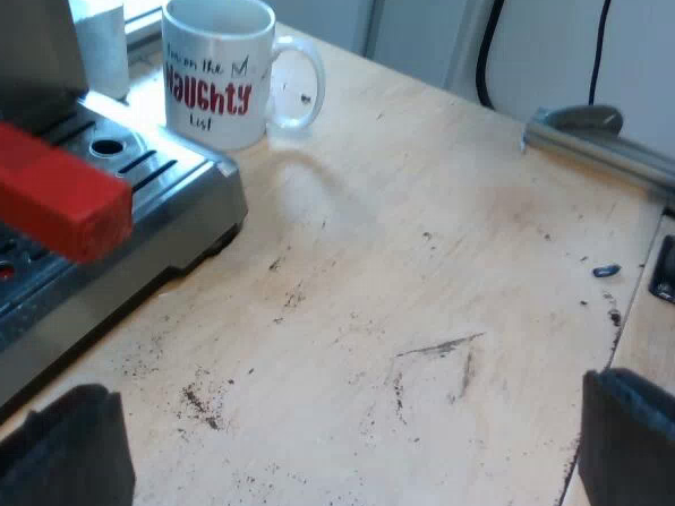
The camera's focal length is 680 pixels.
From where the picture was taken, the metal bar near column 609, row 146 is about 0.604 metres away.
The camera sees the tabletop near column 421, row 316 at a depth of 0.434 metres.
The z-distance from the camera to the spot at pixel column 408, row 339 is 0.417 metres.
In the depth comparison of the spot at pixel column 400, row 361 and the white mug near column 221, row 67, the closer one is the spot at pixel column 400, row 361.
